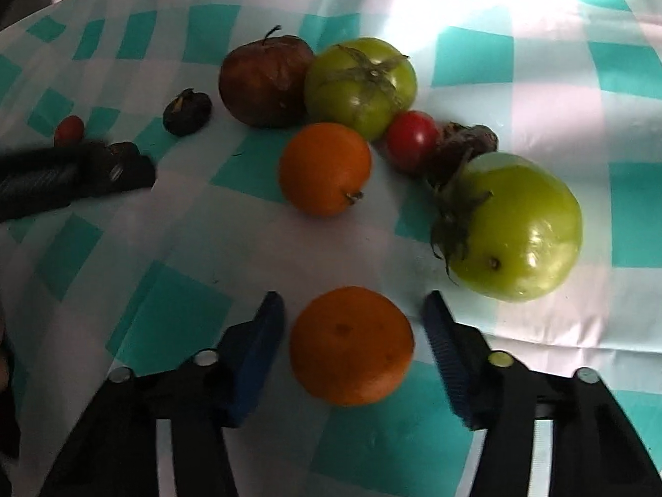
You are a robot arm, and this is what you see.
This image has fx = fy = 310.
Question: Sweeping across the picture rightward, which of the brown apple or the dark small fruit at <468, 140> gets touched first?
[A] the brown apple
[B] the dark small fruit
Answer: A

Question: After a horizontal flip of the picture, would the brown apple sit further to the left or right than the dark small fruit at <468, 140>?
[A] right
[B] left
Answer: A

